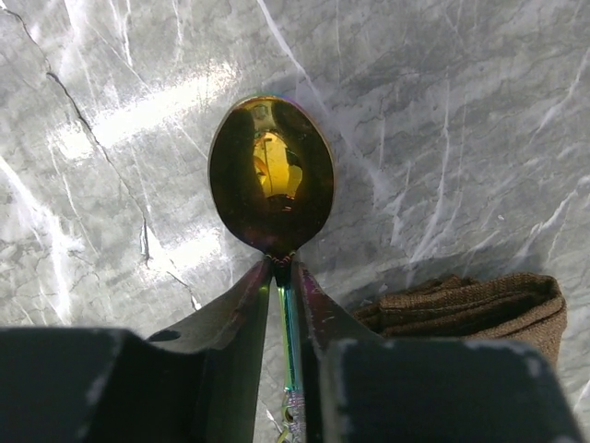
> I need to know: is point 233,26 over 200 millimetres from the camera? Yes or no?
No
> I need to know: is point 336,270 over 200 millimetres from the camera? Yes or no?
No
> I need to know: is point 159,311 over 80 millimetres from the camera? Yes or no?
Yes
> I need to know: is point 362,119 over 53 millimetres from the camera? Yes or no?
Yes
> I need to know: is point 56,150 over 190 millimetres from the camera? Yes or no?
No
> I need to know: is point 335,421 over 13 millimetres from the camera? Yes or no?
Yes
